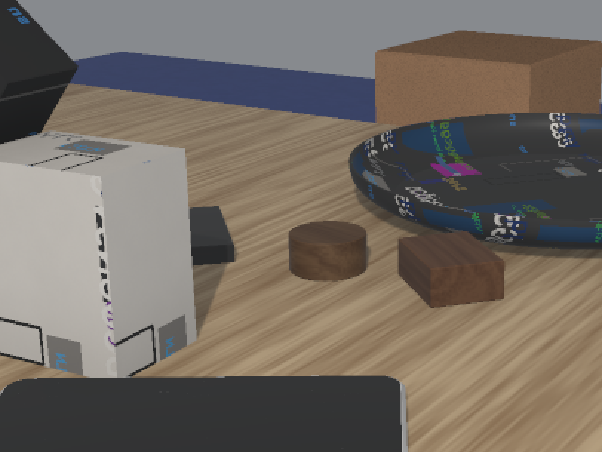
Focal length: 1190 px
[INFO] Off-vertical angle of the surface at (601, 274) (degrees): 90°
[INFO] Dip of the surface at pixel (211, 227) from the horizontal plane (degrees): 0°
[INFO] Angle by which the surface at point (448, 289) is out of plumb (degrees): 0°
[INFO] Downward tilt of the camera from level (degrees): 17°
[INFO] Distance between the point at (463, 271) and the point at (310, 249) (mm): 85 mm
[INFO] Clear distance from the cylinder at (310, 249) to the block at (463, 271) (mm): 18 mm
